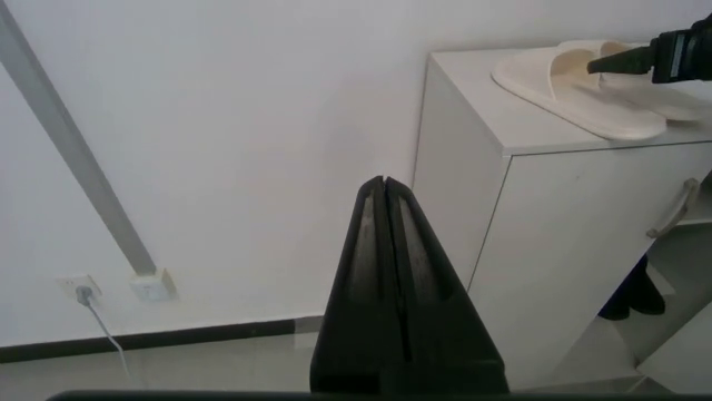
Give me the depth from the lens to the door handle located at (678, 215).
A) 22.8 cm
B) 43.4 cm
B
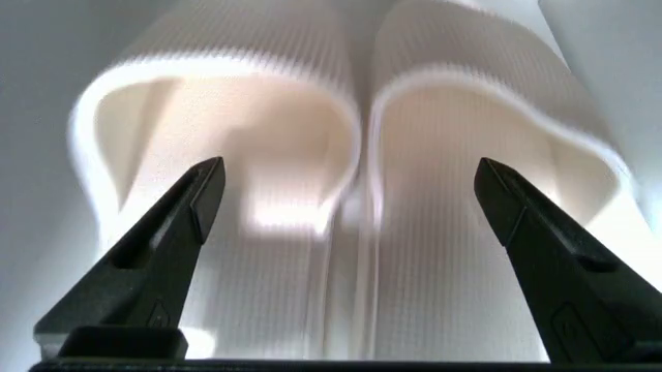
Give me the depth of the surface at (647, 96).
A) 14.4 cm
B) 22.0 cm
B
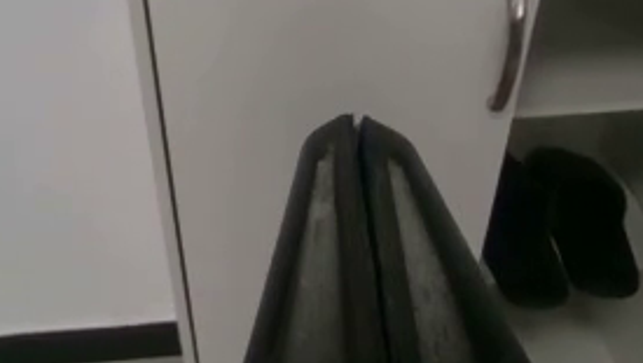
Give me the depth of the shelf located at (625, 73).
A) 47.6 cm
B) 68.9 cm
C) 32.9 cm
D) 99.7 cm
B
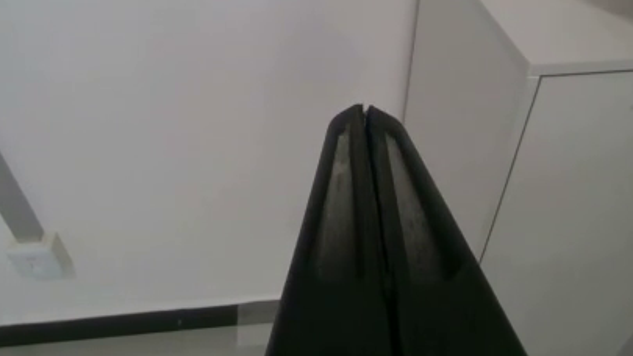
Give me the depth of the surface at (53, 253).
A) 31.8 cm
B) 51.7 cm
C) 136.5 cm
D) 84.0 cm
D
